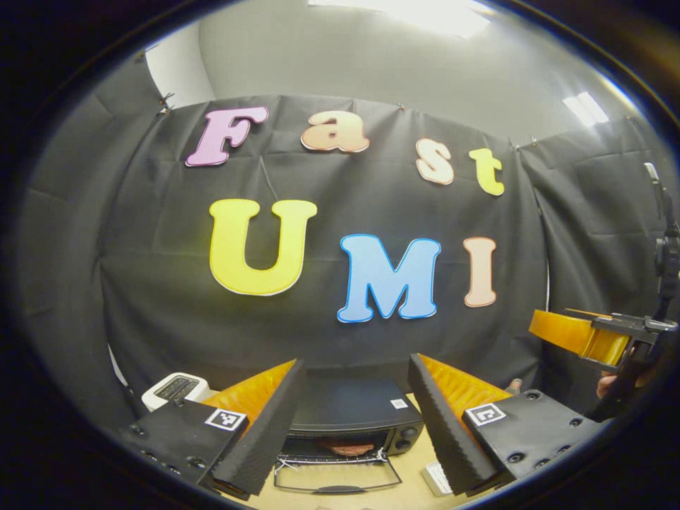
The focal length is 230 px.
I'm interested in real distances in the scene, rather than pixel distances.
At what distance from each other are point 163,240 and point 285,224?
453 millimetres

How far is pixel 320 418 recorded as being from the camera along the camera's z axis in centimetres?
34.5

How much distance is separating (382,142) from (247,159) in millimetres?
514

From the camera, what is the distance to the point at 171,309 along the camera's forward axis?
586 millimetres

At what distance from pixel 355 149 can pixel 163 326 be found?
998mm

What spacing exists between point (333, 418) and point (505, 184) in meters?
1.25

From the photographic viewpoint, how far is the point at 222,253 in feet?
2.11

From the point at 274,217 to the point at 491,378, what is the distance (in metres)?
1.20

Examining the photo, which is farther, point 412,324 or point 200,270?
point 412,324

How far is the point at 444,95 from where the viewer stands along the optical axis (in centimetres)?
106.6

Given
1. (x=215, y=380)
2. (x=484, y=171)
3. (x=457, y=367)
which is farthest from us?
(x=484, y=171)

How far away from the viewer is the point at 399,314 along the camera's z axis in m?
0.72

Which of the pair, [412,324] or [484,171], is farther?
[484,171]

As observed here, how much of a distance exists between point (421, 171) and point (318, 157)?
39.5cm

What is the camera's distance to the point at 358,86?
3.440ft

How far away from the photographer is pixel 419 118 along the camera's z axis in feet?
2.66

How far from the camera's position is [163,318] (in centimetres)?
57.5

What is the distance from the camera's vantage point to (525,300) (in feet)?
2.49

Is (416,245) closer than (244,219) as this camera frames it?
No

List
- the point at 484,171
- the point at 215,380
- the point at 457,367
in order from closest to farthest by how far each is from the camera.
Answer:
the point at 215,380 < the point at 457,367 < the point at 484,171

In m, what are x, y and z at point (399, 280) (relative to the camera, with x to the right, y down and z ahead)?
(0.200, 0.096, 0.736)

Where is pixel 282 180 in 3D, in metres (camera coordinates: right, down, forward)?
(-0.194, -0.286, 0.711)

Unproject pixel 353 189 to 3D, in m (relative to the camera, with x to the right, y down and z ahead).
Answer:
(0.046, -0.254, 0.744)
